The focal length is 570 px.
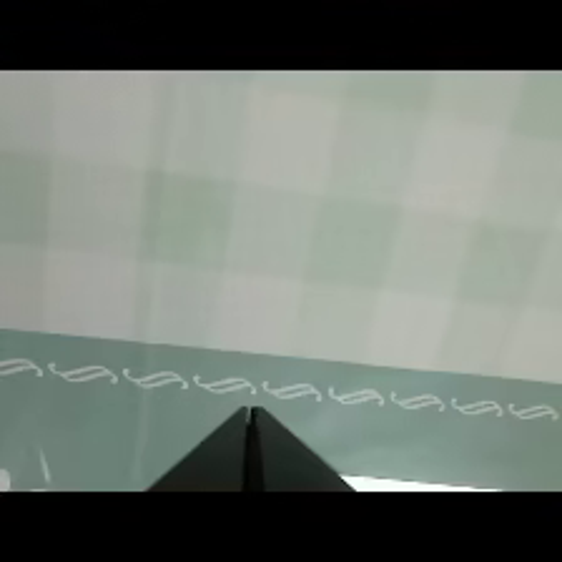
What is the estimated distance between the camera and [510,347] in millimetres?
329

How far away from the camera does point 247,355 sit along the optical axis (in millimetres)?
308

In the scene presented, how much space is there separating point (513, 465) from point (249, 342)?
0.19m

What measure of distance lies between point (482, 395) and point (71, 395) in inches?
9.21

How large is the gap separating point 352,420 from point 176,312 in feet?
0.40

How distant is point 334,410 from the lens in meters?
0.33

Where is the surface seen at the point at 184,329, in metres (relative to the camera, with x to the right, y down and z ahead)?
(-0.031, 0.009, 0.298)

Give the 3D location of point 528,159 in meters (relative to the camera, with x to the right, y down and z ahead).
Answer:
(0.141, -0.076, 0.286)

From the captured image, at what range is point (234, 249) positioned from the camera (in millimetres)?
285

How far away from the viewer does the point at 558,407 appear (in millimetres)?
349

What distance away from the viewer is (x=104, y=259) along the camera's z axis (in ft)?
0.92

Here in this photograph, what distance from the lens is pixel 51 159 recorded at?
0.845ft

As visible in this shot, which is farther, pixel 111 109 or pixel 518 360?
pixel 518 360

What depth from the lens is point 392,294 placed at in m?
0.31

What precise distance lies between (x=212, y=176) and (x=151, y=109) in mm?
40

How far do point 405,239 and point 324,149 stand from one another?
0.210 ft

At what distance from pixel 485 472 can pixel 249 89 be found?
269mm

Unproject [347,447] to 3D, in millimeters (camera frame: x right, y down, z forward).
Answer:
(61, 80, 339)

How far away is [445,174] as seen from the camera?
0.28 meters

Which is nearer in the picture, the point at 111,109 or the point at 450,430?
the point at 111,109
